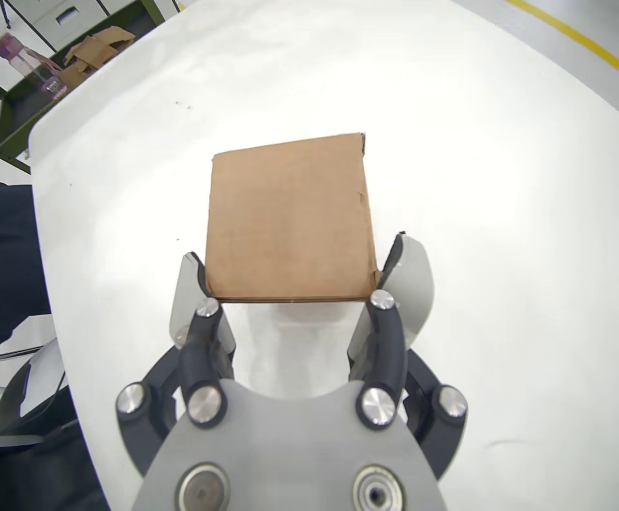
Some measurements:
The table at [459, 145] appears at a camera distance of twenty centimetres.
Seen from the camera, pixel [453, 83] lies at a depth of twenty-two centimetres.
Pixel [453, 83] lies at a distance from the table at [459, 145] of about eight centimetres.
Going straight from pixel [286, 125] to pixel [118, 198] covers twenty-one centimetres.
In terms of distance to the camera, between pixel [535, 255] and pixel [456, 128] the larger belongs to pixel [456, 128].
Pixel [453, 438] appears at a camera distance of six centimetres.
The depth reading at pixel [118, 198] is twenty-six centimetres.
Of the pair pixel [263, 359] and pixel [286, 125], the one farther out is pixel [286, 125].
